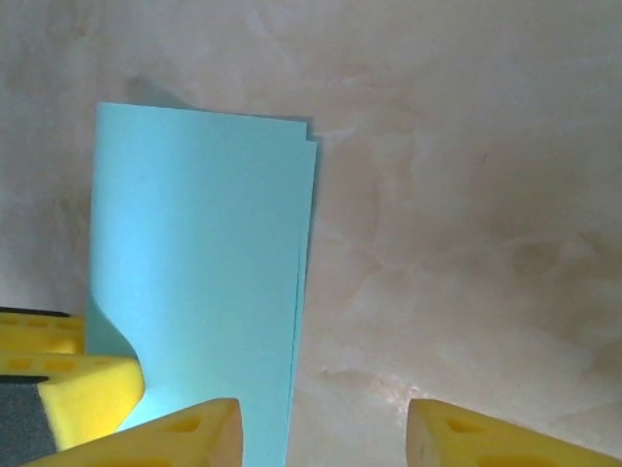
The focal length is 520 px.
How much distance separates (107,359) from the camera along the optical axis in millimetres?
184

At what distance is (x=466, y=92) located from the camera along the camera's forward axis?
0.362 ft

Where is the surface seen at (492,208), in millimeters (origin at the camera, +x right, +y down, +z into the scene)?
(39, -5, 110)

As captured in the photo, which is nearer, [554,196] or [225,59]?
[554,196]

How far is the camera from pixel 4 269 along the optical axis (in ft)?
0.961

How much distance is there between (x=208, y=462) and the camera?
0.070 m

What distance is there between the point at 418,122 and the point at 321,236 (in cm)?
4.1

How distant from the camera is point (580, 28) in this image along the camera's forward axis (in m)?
0.095

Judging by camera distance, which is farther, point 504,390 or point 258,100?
point 258,100

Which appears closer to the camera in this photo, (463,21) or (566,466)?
(566,466)

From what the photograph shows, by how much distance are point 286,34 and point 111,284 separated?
0.112 m

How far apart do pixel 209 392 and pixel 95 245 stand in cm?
7.1

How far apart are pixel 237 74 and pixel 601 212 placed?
0.348 ft

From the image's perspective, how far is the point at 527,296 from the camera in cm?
10.7

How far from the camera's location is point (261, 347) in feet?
0.527

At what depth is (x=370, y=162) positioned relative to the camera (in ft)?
0.420

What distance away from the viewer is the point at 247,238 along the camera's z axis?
0.158 m

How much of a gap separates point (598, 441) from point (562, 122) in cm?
6.3

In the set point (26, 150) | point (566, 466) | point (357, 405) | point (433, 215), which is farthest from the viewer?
point (26, 150)

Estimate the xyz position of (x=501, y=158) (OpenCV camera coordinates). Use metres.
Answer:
(0.040, -0.016, 0.107)

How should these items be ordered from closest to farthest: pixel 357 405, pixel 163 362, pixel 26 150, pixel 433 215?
pixel 433 215, pixel 357 405, pixel 163 362, pixel 26 150

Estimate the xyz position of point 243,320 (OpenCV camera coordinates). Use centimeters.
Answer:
(-2.1, 2.7, 16.4)

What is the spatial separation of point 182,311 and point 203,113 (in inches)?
2.63
